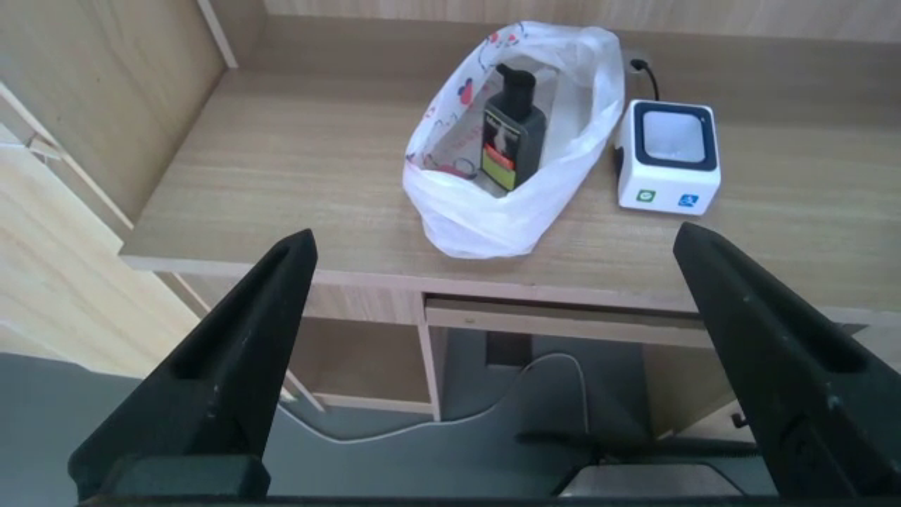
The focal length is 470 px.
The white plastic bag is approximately 16.9 cm in width.
